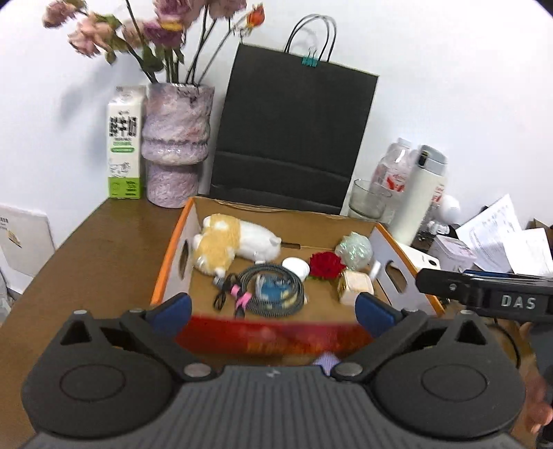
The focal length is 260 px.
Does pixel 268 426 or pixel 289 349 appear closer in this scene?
pixel 268 426

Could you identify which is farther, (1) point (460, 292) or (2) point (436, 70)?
(2) point (436, 70)

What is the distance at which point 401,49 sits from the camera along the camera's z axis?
1.374 ft

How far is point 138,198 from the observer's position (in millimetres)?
486

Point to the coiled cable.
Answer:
(273, 293)

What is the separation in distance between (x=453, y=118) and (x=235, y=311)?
664mm

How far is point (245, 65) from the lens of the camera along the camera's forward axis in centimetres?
36.4

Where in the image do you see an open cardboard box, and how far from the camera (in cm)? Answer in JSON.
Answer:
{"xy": [172, 248], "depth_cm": 26.9}

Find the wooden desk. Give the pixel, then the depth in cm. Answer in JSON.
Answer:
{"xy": [90, 248], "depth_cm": 33.0}

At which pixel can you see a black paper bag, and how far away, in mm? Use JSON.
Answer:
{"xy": [293, 137], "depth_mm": 429}

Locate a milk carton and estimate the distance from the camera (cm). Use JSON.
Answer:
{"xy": [125, 141], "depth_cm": 41.7}

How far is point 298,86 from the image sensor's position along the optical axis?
1.272ft

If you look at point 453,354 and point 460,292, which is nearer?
point 453,354

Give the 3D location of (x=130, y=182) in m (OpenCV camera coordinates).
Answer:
(-0.295, -0.099, 0.463)

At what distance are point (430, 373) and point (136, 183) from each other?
54.3cm

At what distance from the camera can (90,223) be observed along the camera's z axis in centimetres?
38.3

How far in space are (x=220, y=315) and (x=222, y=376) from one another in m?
0.248

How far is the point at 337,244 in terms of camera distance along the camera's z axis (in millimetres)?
455

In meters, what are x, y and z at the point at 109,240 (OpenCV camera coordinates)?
(-0.269, 0.015, 0.358)

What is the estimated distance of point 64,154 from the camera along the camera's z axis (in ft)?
1.645

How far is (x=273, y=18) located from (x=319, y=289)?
52.2cm

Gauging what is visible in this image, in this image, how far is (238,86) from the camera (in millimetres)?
380
